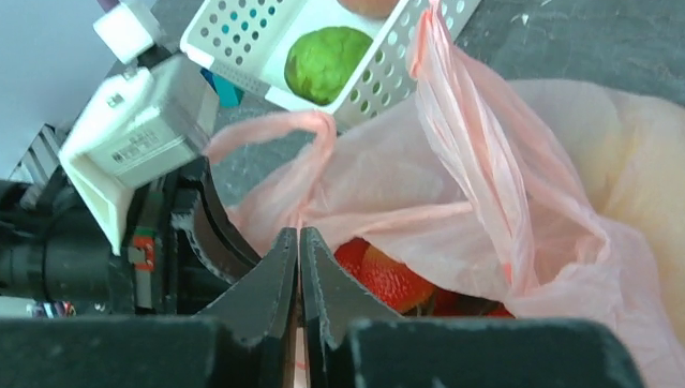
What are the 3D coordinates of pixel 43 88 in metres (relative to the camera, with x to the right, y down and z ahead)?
(-0.458, -0.162, 0.665)

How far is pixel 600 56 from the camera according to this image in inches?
11.84

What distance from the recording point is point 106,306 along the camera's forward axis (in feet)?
0.690

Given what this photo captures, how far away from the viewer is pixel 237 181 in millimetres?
428

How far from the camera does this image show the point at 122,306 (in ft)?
0.661

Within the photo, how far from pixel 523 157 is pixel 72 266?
0.659 feet

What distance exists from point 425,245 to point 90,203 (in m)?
0.138

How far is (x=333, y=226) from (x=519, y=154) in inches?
3.68

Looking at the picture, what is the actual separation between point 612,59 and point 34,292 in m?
0.346

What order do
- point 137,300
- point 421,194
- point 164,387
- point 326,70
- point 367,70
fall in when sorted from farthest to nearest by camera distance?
point 326,70 → point 367,70 → point 421,194 → point 137,300 → point 164,387

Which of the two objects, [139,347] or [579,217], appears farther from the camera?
[579,217]

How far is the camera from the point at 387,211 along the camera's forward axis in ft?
0.763

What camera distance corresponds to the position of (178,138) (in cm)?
15.7

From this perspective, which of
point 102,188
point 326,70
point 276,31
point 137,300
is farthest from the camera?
point 276,31

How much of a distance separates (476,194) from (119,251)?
0.143 meters

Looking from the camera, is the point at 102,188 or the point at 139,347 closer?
the point at 139,347

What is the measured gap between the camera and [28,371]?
0.030 m

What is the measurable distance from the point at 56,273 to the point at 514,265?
0.192 m

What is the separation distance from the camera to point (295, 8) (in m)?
0.460

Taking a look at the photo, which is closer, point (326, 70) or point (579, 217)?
point (579, 217)

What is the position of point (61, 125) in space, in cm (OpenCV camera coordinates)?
(-45.1, -10.9, 70.2)

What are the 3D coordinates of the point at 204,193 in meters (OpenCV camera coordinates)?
(-0.066, 0.000, 0.216)

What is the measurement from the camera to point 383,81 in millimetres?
308
